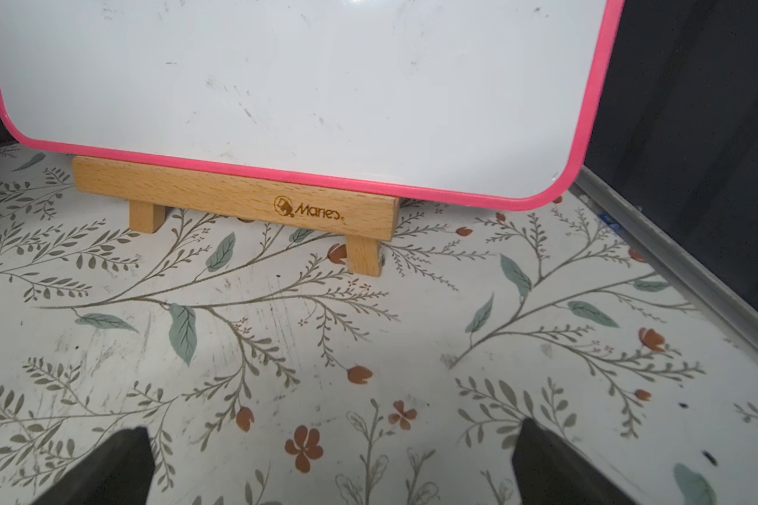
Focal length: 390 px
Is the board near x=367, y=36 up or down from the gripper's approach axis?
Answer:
up
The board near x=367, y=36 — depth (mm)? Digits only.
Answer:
192
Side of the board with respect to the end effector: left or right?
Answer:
right
